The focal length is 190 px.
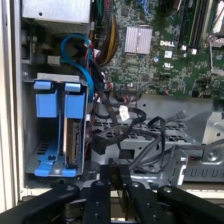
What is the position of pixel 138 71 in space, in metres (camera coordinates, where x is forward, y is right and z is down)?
(0.339, 0.048, -0.073)

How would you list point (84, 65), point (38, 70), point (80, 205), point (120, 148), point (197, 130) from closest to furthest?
point (80, 205) < point (38, 70) < point (84, 65) < point (120, 148) < point (197, 130)

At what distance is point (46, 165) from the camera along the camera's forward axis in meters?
0.225

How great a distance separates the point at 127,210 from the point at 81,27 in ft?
0.576

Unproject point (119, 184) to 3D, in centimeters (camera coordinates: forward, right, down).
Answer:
(13.5, 0.5, 5.3)

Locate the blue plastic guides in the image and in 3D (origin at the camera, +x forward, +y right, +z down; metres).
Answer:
(75, 105), at (0.201, -0.040, -0.007)

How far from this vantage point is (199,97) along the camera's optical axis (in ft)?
1.202

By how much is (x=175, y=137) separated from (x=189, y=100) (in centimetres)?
10.5

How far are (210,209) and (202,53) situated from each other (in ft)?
1.057

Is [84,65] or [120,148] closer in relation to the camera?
[84,65]

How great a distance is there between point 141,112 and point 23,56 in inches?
9.08

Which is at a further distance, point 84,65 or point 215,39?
point 215,39

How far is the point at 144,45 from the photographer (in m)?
0.321

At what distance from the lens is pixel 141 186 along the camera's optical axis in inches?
4.36

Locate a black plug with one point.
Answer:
(100, 142)

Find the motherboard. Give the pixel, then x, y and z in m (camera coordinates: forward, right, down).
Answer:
(153,70), at (0.342, 0.075, -0.076)

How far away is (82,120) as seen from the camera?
21.5 cm

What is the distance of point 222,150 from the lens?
0.312 m

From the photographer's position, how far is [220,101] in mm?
385

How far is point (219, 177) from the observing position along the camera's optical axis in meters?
0.325
